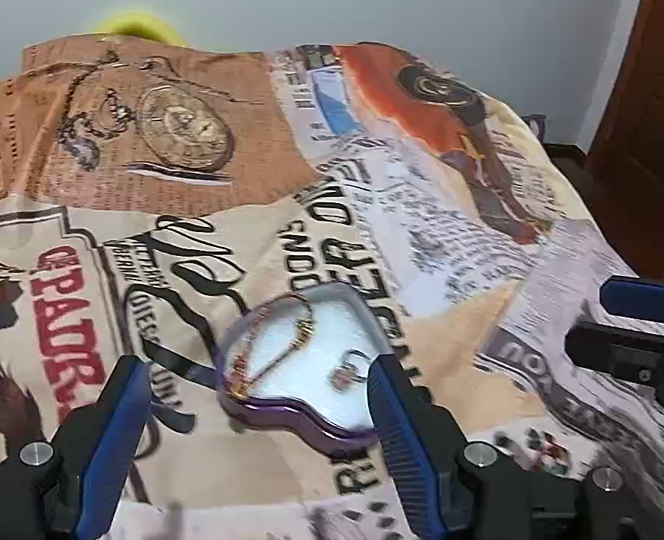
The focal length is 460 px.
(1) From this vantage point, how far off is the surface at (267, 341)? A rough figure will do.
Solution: 25 cm
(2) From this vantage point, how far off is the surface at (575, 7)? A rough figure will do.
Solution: 152 cm
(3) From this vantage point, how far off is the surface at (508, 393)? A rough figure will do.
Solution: 24 cm
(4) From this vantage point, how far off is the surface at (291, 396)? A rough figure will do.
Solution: 23 cm
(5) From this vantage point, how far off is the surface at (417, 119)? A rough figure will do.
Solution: 65 cm
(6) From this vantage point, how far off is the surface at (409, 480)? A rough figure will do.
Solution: 8 cm
